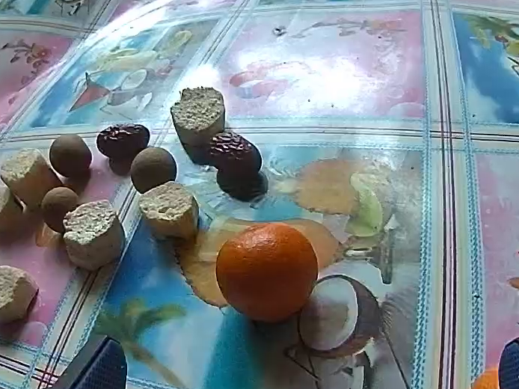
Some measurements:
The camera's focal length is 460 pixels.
(1) Can you estimate how wide the beige round chunk located at (170,206) actually is?
Solution: 0.9 in.
(2) need width of the orange located at (265,270)
Solution: 1.3 in.
(3) Which sits closer to the camera, the orange located at (265,270) or the beige round chunk located at (170,206), in this frame?
Solution: The orange.
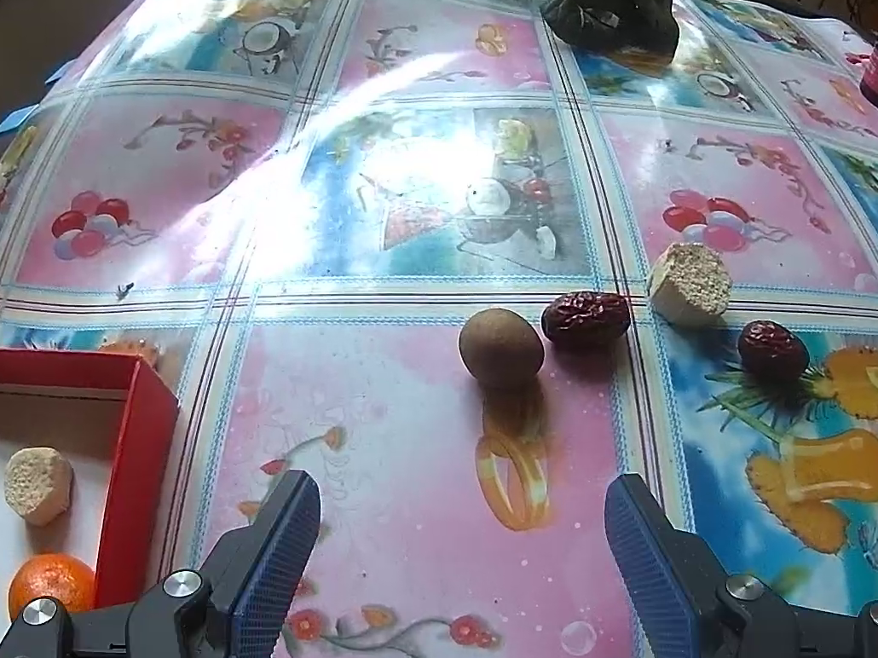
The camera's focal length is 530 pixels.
(4) Can you estimate how wide the brown fruit located at (498,343) actually is?
Solution: 1.0 in.
(5) Which sits closer to the camera, the pale round slice located at (38,478) or the orange, in this frame?
Solution: The orange.
